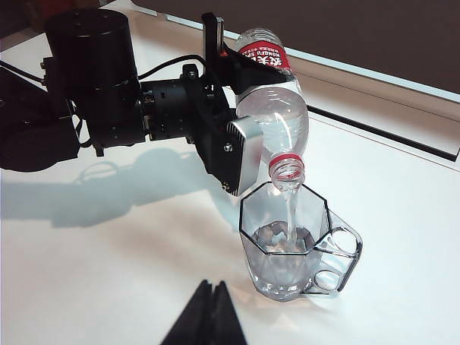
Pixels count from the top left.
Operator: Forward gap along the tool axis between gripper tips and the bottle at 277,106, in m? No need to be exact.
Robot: 0.23
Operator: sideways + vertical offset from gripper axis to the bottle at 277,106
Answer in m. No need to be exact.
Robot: right by 0.03, then down by 0.04
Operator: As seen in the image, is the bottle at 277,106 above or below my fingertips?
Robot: Above
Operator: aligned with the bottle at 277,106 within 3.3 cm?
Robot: No
